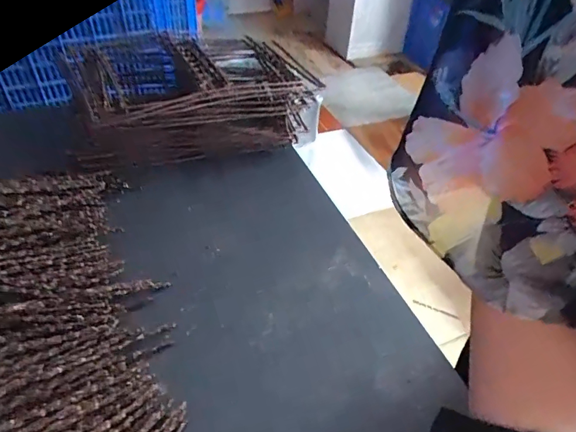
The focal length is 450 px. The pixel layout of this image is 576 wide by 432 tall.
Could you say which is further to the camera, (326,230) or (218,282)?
(326,230)

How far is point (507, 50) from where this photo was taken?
242 mm

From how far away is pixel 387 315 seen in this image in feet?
1.887

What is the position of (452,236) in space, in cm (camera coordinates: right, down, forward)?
(11.4, 1.4, 31.0)

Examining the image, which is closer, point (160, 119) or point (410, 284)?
point (160, 119)

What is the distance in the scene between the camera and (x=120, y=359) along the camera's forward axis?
497mm

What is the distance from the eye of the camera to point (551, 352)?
320 millimetres

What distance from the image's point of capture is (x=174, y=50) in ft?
2.380

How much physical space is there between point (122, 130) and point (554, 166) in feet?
1.923

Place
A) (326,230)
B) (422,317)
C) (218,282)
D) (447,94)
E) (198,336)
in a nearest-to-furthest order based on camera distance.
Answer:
(447,94) → (198,336) → (218,282) → (326,230) → (422,317)

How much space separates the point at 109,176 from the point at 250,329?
0.345 metres

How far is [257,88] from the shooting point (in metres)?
0.740

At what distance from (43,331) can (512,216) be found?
48.3cm

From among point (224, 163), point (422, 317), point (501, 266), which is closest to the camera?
point (501, 266)

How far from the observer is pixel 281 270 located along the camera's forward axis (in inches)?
25.49

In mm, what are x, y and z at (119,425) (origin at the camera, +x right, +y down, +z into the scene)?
(-166, 205, 438)

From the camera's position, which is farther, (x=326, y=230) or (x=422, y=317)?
(x=422, y=317)

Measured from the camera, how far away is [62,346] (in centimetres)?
48.5

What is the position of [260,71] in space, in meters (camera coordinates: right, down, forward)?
(-0.054, -0.288, 0.886)

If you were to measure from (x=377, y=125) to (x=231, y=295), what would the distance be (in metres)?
1.892

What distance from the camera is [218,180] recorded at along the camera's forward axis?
746 mm

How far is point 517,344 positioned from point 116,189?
22.96 inches
